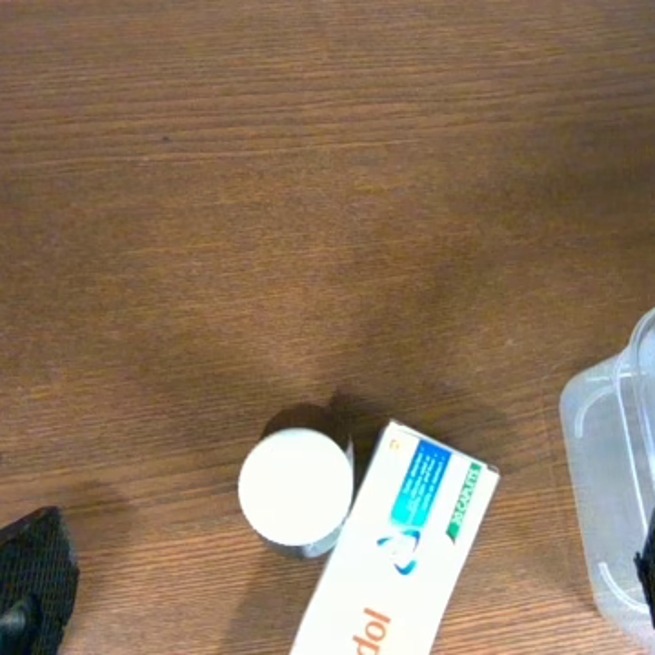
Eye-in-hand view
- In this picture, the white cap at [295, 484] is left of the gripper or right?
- Left
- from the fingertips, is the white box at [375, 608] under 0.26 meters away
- Yes
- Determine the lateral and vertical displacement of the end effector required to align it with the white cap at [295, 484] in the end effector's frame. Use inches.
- 0.7 inches left, then 1.2 inches down
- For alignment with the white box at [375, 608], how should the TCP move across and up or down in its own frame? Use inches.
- 0.2 inches right, then 4.7 inches down
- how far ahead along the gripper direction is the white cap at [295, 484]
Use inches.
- 1.9 inches
